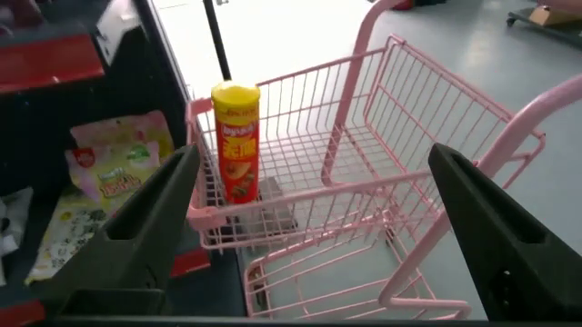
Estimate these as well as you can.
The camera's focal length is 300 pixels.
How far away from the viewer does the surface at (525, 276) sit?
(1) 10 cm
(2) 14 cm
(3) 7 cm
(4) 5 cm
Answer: (3) 7 cm
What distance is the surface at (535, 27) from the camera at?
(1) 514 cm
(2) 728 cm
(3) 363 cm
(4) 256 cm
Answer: (4) 256 cm
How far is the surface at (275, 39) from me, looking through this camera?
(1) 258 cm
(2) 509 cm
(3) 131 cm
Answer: (1) 258 cm
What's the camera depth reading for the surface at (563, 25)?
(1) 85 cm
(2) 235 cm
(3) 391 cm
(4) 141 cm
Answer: (2) 235 cm
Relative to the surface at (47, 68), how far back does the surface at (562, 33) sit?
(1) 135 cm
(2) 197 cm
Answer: (2) 197 cm
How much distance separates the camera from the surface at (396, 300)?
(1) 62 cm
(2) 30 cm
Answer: (1) 62 cm
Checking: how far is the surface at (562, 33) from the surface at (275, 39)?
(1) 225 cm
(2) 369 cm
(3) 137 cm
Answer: (1) 225 cm
